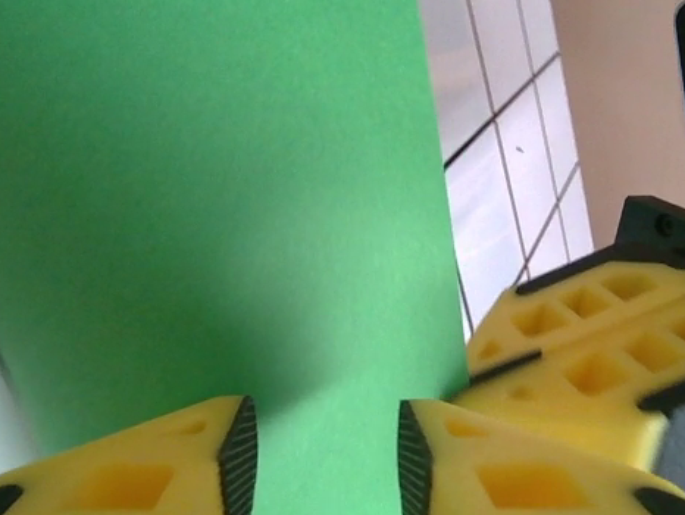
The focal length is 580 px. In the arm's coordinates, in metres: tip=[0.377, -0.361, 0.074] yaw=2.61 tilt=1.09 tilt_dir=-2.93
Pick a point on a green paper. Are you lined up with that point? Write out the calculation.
Green paper: at (163, 102)
Going straight down, the gripper lands at: (277, 418)
Offset right in the picture ≈ -0.027 m
Offset up in the picture ≈ 0.049 m
Picture right, in the arm's axes = (cos(yaw), sin(yaw)) = (cos(2.61), sin(2.61)) = (-0.862, 0.507)
Picture up, in the arm's axes = (-sin(yaw), cos(yaw)) = (-0.507, -0.862)
Move = offset right × picture right + offset up × picture up = -0.027 × (-0.862, 0.507) + 0.049 × (-0.507, -0.862) = (-0.002, -0.056) m
New position = tip + move = (0.377, -0.361) + (-0.002, -0.056) = (0.375, -0.417) m
Distance to move = √((-0.002)² + (-0.056)²) = 0.056 m
Lined up (within 0.02 m)? 0.056 ≥ 0.02, so no
